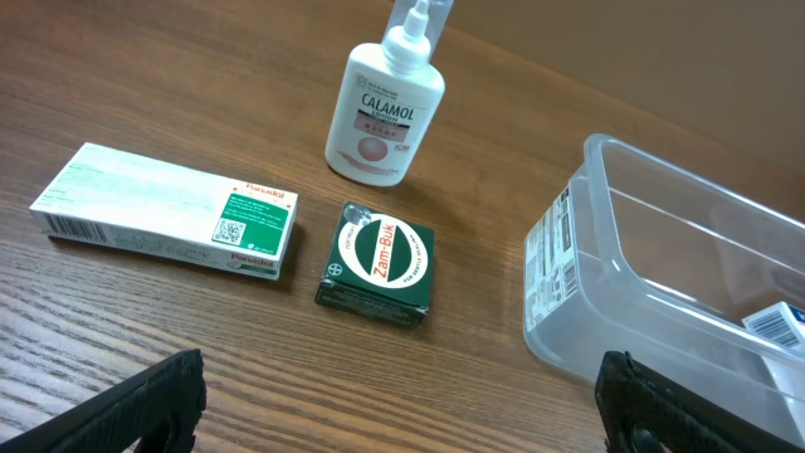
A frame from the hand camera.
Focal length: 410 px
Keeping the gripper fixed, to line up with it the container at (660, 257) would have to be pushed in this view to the left.
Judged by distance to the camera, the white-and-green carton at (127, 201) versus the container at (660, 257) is closer.
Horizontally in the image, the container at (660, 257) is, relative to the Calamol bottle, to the right.
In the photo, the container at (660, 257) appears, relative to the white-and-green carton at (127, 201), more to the right.
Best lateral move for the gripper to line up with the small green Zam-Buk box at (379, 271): left.
